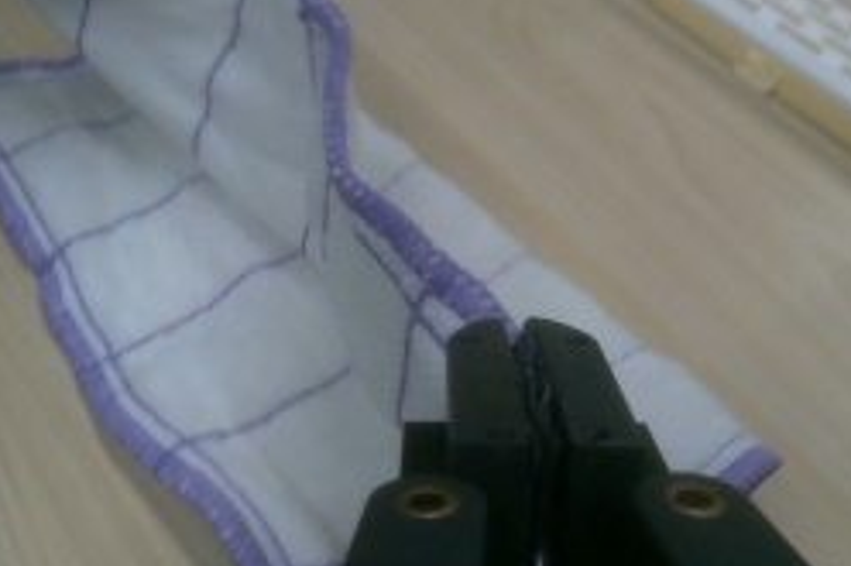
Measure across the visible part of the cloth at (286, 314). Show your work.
Real size ≈ 12.8 cm
Opposite edges: (135, 450), (440, 179)
Size in the image = √((440 − 135)² + (450 − 179)²) = 408 px
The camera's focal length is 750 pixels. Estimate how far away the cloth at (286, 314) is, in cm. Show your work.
Depth = focal length × real size ÷ size in the image = 750 × 12.8 ÷ 408 = 23.5 cm
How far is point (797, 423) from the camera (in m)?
0.21
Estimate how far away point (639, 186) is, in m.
0.26
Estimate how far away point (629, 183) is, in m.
0.26
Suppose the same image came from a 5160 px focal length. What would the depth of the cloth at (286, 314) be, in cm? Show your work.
Depth = focal length × real size ÷ size in the image = 5160 × 12.8 ÷ 408 = 161.9 cm
